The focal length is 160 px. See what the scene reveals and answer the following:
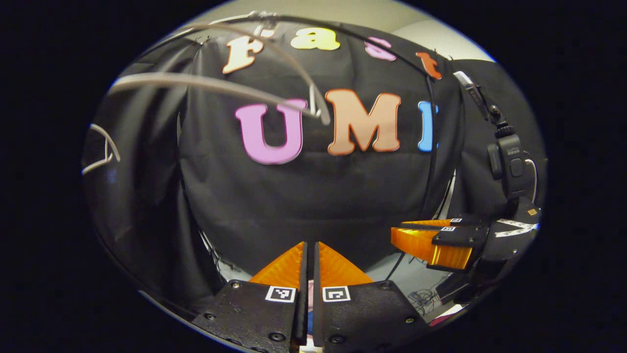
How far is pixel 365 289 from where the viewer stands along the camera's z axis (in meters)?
0.056

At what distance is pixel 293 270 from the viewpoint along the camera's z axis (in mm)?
90

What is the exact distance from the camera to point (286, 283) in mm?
72

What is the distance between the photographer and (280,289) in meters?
0.059

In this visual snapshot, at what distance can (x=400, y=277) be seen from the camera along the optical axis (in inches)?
19.71

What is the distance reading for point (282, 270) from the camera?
3.49 inches

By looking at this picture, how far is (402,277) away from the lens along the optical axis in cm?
49.7

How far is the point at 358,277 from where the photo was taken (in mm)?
75

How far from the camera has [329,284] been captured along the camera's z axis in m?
0.070
